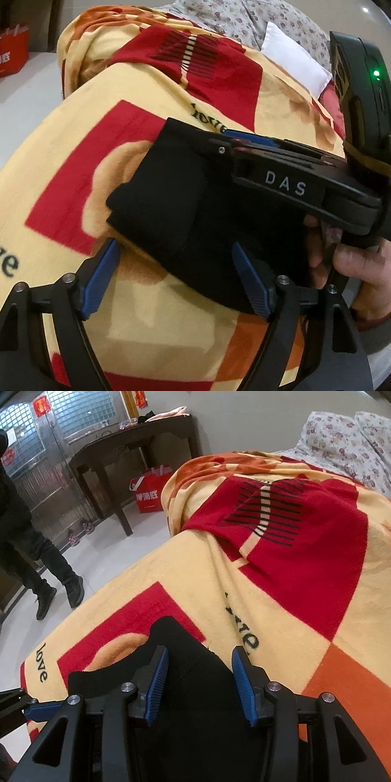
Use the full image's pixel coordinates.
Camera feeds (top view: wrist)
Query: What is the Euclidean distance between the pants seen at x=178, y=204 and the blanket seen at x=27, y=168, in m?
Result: 0.127 m
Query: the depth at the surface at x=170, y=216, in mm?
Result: 110 mm
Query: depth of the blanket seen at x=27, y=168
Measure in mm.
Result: 103 mm
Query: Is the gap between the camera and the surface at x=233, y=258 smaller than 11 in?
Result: yes
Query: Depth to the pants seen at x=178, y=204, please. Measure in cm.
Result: 11.9 cm
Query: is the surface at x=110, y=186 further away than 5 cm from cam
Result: yes
